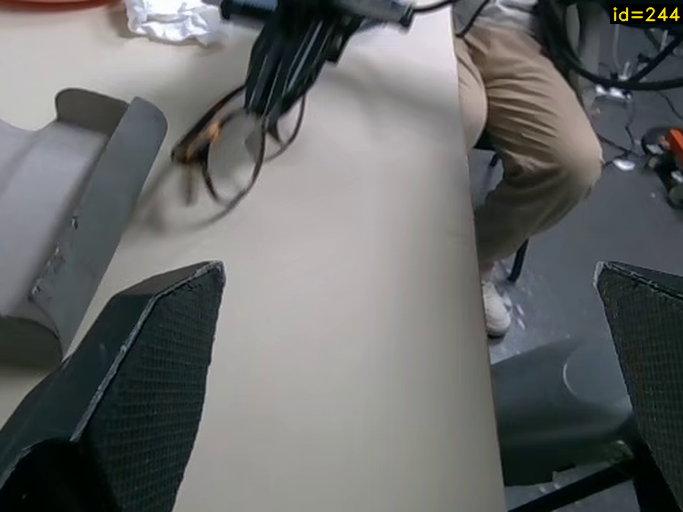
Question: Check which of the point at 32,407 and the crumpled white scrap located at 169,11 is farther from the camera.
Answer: the crumpled white scrap located at 169,11

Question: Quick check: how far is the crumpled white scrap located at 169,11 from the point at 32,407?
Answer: approximately 422 mm

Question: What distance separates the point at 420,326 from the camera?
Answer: approximately 249 mm

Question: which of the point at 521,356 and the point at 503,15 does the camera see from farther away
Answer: the point at 503,15

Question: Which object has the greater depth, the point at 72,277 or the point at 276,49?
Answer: the point at 276,49

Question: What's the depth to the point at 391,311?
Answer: approximately 252 mm

